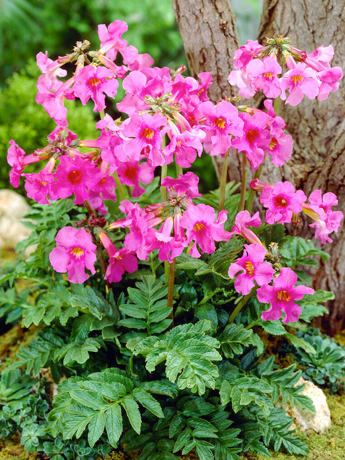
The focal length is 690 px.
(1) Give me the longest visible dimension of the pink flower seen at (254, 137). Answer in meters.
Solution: 0.068 m
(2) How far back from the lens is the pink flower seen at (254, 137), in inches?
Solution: 32.5 in
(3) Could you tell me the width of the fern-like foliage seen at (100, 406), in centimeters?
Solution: 8.9 cm
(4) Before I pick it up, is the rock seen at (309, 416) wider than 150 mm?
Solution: no
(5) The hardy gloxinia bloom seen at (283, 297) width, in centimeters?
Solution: 6.0 cm
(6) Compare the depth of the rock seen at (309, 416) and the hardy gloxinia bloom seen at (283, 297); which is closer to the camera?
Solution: the hardy gloxinia bloom
